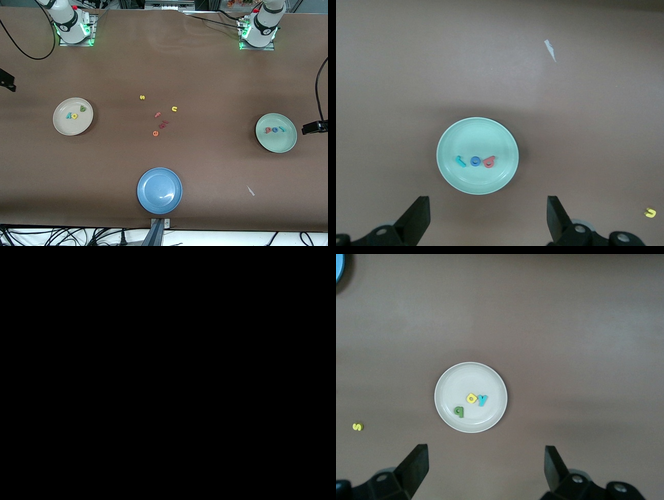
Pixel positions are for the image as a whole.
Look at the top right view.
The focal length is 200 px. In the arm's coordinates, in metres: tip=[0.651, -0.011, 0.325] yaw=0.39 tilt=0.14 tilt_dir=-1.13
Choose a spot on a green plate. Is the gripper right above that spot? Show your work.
Green plate: pixel (477, 137)
Going straight down, the gripper lands at: (496, 121)
Error right in the picture ≈ -0.049 m
Error up in the picture ≈ -0.045 m
Picture right, in the arm's axes = (cos(yaw), sin(yaw)) = (cos(0.39), sin(0.39)) = (0.925, 0.380)
Picture up, in the arm's axes = (-sin(yaw), cos(yaw)) = (-0.380, 0.925)
Move = error right × picture right + error up × picture up = -0.049 × (0.925, 0.380) + (-0.045) × (-0.380, 0.925) = (-0.028, -0.060) m
New position = tip + move = (0.651, -0.011) + (-0.028, -0.060) = (0.623, -0.071) m
Length of the move = √((-0.028)² + (-0.060)²) = 0.066 m
Lined up (within 0.02 m)? 0.066 ≥ 0.02, so no
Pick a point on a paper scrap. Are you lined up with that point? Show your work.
Paper scrap: pixel (549, 49)
Going straight down, the gripper lands at: (496, 121)
Error right in the picture ≈ 0.130 m
Error up in the picture ≈ 0.163 m
Picture right, in the arm's axes = (cos(yaw), sin(yaw)) = (cos(0.39), sin(0.39)) = (0.925, 0.380)
Picture up, in the arm's axes = (-sin(yaw), cos(yaw)) = (-0.380, 0.925)
Move = error right × picture right + error up × picture up = 0.130 × (0.925, 0.380) + 0.163 × (-0.380, 0.925) = (0.058, 0.200) m
New position = tip + move = (0.651, -0.011) + (0.058, 0.200) = (0.709, 0.189) m
Length of the move = √(0.058² + 0.200²) = 0.208 m
Lined up (within 0.02 m)? 0.208 ≥ 0.02, so no
